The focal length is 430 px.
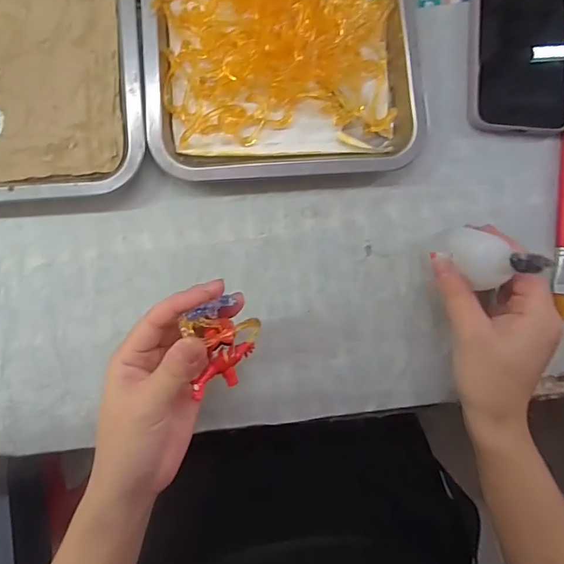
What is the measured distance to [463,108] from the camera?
360 mm

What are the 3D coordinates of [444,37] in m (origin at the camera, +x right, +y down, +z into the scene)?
(0.129, -0.202, 0.355)

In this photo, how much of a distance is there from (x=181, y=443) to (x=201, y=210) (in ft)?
0.523

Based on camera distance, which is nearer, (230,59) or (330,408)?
(230,59)

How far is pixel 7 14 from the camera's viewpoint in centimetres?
28.5

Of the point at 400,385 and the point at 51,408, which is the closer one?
the point at 51,408

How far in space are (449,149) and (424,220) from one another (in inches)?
2.40

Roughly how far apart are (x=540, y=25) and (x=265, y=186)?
10.33 inches

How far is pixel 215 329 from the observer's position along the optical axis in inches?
10.32

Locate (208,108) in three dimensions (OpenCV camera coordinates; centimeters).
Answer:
(-5.9, -13.8, 31.8)

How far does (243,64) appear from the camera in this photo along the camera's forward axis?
0.309m

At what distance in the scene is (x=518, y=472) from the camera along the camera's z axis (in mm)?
325

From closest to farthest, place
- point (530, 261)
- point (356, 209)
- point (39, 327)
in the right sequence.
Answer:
point (530, 261) → point (39, 327) → point (356, 209)

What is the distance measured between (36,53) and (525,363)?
0.407 m

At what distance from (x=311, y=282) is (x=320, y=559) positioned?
0.208 m

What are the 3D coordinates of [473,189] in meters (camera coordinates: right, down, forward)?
(0.146, -0.077, 0.365)

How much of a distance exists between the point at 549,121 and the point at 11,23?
439 millimetres

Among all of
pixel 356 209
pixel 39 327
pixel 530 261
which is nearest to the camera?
pixel 530 261

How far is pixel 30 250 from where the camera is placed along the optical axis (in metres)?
0.297

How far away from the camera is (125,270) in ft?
1.035

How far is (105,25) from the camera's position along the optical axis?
0.985 feet

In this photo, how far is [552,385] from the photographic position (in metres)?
0.391

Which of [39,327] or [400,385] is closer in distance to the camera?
[39,327]
